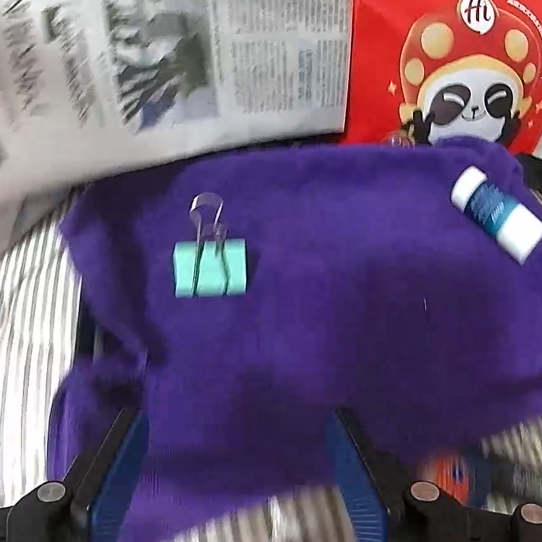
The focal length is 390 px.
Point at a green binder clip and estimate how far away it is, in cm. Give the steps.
Position in the image: (210, 266)
Edges: (174, 246), (244, 243)
Size in pixels = √((244 - 174)² + (246 - 243)²) = 70 px
True size ≈ 4.1 cm
Depth = focal length · true size / size in pixels = 390 · 4.1 / 70 = 22.8 cm
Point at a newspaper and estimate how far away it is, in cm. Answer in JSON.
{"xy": [101, 31], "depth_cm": 17.2}
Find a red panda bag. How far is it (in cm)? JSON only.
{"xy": [436, 39], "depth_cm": 19.9}
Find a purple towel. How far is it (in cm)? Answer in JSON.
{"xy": [379, 303], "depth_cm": 22.4}
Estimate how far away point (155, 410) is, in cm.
19.5
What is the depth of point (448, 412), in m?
0.186
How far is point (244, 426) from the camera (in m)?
0.189
